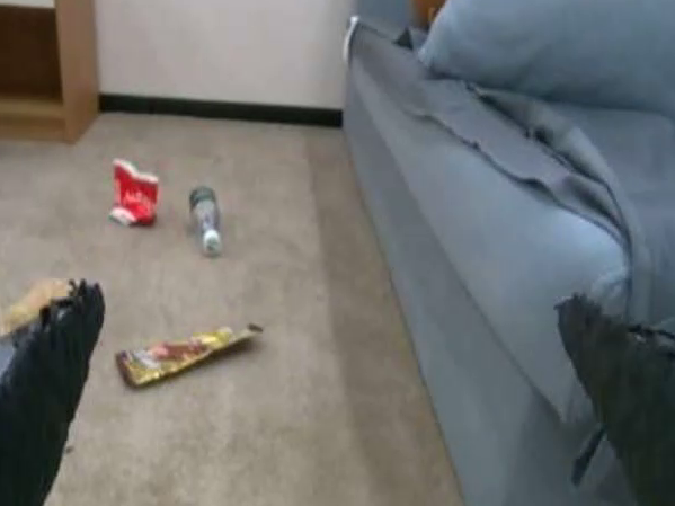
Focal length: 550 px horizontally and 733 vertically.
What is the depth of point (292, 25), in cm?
178.7
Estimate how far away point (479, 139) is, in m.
0.601
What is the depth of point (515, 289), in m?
0.476
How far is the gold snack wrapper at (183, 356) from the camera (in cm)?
85.6
